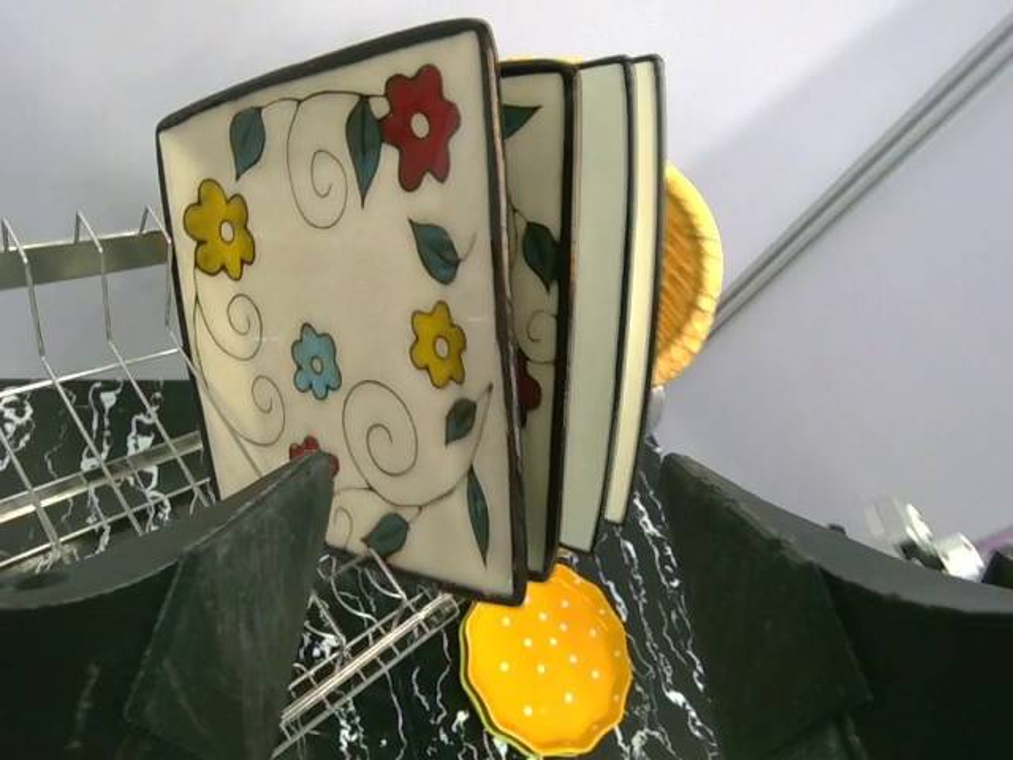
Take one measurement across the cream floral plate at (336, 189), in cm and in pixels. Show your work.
Physical size ≈ 21.0 cm
Opposite edges: (325, 56), (352, 551)
Size in the image = √((352 − 325)² + (551 − 56)²) = 496 px
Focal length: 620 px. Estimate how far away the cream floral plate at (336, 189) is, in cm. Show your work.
Depth = focal length × physical size ÷ size in the image = 620 × 21.0 ÷ 496 = 26.2 cm
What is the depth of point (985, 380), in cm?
66.3
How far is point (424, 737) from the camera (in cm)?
58.9
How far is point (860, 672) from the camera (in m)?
0.063
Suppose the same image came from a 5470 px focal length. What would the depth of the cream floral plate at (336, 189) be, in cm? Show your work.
Depth = focal length × physical size ÷ size in the image = 5470 × 21.0 ÷ 496 = 231.6 cm
